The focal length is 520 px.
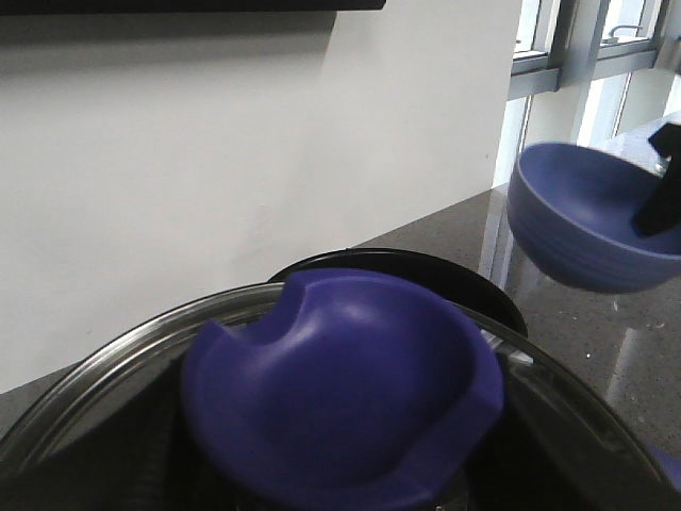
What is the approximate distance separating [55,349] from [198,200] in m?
0.18

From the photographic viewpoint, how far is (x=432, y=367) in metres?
0.11

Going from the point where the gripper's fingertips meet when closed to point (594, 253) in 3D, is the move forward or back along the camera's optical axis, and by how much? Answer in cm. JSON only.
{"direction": "forward", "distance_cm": 23.3}

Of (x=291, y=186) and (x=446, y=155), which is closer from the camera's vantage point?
(x=291, y=186)

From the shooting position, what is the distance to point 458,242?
0.72 meters

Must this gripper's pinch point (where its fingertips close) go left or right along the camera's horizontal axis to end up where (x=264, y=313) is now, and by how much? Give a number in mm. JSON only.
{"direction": "left", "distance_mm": 24}

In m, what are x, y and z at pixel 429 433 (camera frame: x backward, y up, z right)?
(-0.092, -0.035, 0.015)

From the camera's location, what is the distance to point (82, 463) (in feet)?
0.23

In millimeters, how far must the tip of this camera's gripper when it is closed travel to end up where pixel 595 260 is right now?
290

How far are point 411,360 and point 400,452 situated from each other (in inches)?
0.76

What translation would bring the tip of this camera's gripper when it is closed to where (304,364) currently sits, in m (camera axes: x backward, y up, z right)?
(0.009, 0.006, -0.007)

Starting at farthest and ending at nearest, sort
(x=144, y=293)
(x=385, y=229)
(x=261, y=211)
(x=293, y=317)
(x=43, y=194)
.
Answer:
(x=385, y=229), (x=261, y=211), (x=144, y=293), (x=43, y=194), (x=293, y=317)

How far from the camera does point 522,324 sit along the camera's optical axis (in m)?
0.31

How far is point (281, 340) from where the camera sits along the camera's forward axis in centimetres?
10.8

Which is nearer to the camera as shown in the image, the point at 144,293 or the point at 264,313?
the point at 264,313

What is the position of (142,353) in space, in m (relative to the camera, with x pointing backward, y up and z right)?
(-0.160, -0.036, -0.060)

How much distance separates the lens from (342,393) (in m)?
0.10

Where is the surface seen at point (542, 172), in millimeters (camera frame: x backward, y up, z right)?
(-437, 51, 167)

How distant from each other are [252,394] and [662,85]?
2358 millimetres

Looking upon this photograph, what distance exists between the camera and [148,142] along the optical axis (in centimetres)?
44.6

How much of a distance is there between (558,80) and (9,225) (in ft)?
4.94

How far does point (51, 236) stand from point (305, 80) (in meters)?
0.28

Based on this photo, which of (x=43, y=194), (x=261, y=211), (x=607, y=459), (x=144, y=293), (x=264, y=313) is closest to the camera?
(x=607, y=459)

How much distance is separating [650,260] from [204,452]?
0.33m

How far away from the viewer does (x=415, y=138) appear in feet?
2.28

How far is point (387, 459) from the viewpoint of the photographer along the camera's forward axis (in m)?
0.10

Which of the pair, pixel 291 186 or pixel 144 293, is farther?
pixel 291 186
